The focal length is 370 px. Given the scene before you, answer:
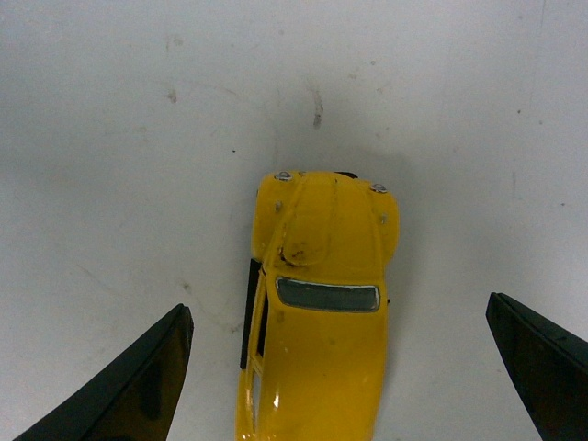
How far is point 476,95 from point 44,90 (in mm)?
157

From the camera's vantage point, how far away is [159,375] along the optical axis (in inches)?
3.21

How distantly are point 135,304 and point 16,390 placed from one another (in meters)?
0.045

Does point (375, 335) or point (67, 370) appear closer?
point (375, 335)

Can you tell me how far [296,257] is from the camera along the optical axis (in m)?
0.099

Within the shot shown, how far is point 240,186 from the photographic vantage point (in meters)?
0.126

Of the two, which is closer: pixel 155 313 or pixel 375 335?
pixel 375 335

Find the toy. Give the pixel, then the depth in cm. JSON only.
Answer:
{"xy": [317, 359], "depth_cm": 9.4}

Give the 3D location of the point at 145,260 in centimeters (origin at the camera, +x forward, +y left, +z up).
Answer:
(12.2, 5.0, -1.2)

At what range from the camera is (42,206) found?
0.387ft

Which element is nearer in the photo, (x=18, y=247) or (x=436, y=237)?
(x=18, y=247)

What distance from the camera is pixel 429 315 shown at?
143 millimetres

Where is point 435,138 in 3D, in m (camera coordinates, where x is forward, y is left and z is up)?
(0.141, -0.055, 0.034)

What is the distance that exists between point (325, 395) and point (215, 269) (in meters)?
0.055

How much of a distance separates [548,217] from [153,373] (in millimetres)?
159

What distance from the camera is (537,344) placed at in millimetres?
79

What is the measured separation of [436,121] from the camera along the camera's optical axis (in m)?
0.141

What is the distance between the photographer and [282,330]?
9.3 cm
